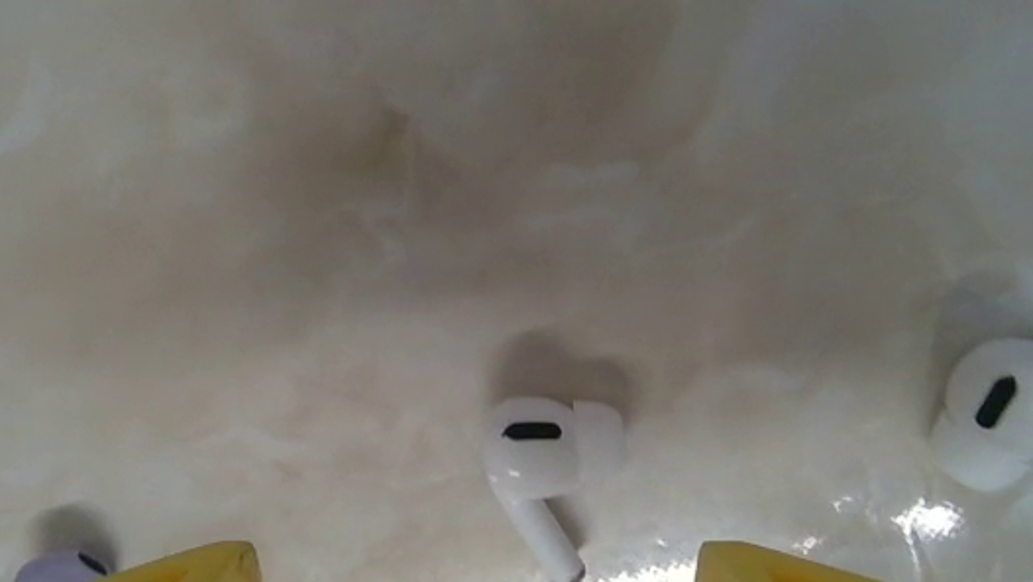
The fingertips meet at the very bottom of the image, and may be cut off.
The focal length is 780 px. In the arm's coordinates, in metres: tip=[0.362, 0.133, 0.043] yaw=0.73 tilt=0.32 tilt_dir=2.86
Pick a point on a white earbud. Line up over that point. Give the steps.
White earbud: at (543, 461)
Spot straight below the gripper: (503, 499)
Gap right in the picture ≈ 0.006 m
Gap up in the picture ≈ 0.007 m
Picture right, in the arm's axes = (cos(yaw), sin(yaw)) = (cos(0.73), sin(0.73)) = (0.745, 0.667)
Picture up, in the arm's axes = (-sin(yaw), cos(yaw)) = (-0.667, 0.745)
Move = gap right * picture right + gap up * picture up = 0.006 * (0.745, 0.667) + 0.007 * (-0.667, 0.745) = (0.000, 0.009) m
New position = tip + move = (0.362, 0.133) + (0.000, 0.009) = (0.362, 0.142) m
Distance to move = sqrt(0.000^2 + 0.009^2) = 0.009 m
Already lined up (within 0.02 m)? 0.009 < 0.02, so yes
